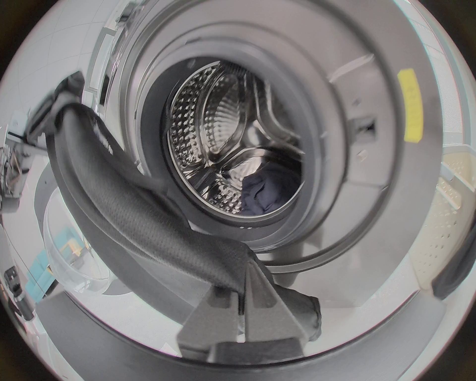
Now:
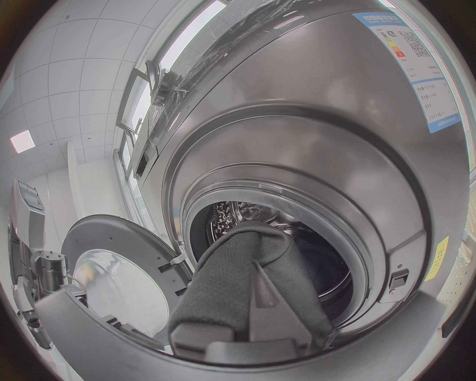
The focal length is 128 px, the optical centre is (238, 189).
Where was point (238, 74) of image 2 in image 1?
out of view
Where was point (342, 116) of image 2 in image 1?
out of view
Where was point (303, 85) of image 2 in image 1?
out of view
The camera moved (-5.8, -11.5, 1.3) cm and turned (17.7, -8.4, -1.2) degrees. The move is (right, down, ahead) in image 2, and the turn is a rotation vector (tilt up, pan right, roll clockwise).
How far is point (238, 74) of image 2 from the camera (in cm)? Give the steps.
Same point in image 1: out of view, so can't triangulate
Depth ≈ 9.5 cm
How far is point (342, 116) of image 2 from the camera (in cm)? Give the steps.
Same point in image 1: out of view, so can't triangulate
Depth ≈ 6.7 cm
